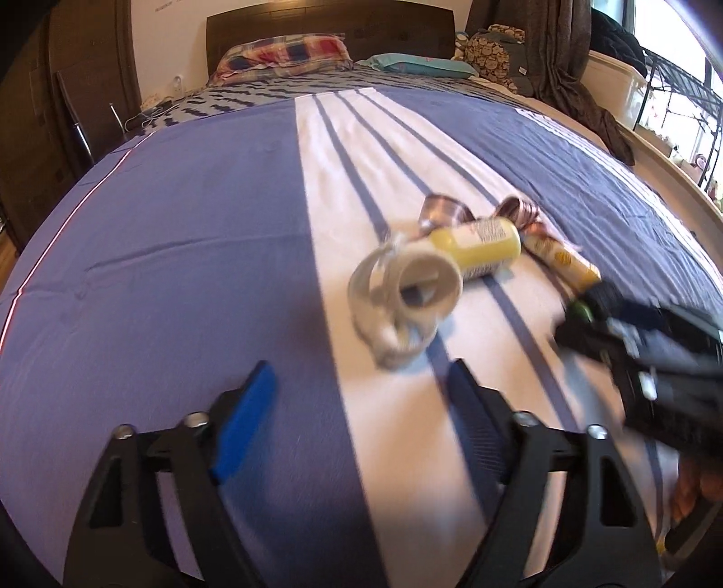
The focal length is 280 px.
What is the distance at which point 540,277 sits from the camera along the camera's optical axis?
15.9 cm

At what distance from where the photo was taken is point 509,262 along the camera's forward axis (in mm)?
147

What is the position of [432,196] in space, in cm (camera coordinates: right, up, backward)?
(4.6, 6.3, -17.4)

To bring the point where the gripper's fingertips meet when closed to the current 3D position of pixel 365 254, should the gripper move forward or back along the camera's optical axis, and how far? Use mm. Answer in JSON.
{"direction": "forward", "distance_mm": 39}

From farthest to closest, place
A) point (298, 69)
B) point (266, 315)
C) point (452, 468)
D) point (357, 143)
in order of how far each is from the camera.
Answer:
point (298, 69), point (357, 143), point (266, 315), point (452, 468)

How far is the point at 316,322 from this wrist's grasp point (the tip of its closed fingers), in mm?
31

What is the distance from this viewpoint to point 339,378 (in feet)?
0.388

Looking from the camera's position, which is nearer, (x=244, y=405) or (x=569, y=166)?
(x=244, y=405)

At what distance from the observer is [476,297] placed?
149 millimetres

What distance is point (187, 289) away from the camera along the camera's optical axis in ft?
0.488

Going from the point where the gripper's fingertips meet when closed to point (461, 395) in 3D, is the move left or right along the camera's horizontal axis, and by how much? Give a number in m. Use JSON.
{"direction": "right", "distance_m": 0.039}

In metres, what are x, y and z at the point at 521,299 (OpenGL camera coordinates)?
(0.095, -0.004, -0.148)

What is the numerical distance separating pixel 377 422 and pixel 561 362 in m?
0.102

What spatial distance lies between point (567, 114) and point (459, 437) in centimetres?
141.1

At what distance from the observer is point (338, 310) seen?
0.142 m

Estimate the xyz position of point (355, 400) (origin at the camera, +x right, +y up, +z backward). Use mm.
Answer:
(-3, -46, -112)

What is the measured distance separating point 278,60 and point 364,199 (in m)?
1.230

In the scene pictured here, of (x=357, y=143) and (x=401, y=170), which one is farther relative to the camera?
(x=357, y=143)

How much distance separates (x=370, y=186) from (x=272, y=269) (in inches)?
4.71

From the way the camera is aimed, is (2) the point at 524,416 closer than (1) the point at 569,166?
Yes

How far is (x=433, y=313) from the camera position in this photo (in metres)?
0.120

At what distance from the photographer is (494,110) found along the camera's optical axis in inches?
20.73

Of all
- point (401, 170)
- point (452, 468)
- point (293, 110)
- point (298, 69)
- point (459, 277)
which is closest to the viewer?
point (452, 468)

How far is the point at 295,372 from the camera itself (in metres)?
0.119

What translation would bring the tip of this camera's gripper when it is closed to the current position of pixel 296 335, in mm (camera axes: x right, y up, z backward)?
(-32, 13, -1)

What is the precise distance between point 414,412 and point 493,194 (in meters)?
0.203

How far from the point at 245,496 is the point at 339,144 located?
13.18 inches
